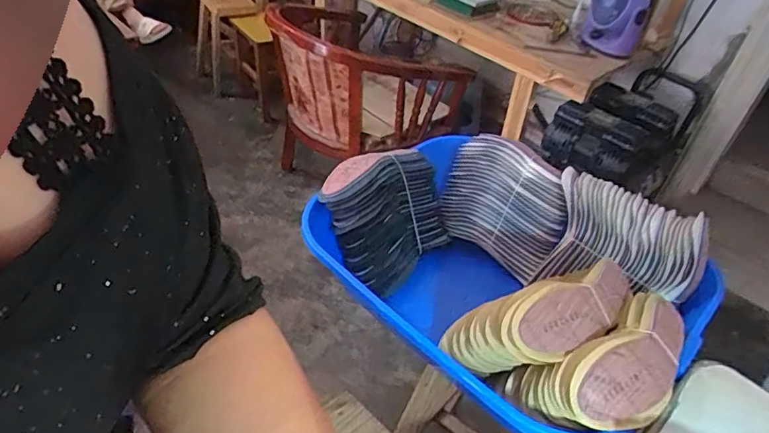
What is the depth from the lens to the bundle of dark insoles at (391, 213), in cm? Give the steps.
Opposite edges: (340, 163), (390, 293)
Real size parallel to the image plane ≈ 26.4 cm
Apparent size = sqrt((390 - 340)^2 + (293 - 163)^2) = 139 px
Focal length ≈ 520 px
Depth = focal length * real size / apparent size = 520 * 26.4 / 139 = 98.8 cm
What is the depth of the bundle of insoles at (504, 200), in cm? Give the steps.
Opposite edges: (452, 165), (561, 238)
Real size parallel to the image plane ≈ 26.3 cm
Apparent size = sqrt((561 - 452)^2 + (238 - 165)^2) = 131 px
Depth = focal length * real size / apparent size = 520 * 26.3 / 131 = 104.4 cm
